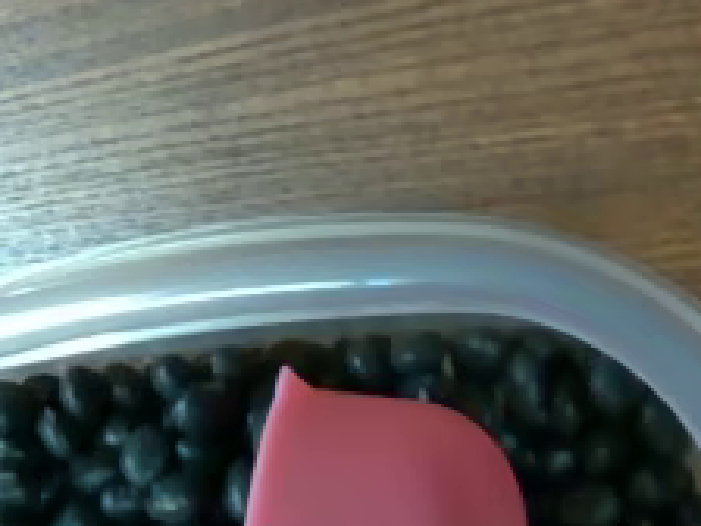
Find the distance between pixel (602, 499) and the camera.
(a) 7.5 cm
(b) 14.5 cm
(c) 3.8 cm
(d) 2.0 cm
b
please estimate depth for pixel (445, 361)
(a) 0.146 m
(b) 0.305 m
a
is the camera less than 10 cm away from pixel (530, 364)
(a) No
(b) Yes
a
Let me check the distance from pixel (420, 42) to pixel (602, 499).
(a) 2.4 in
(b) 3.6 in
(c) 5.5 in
b
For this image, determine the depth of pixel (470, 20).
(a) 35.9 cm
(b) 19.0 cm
b
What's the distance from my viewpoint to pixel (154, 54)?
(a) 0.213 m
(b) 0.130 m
a
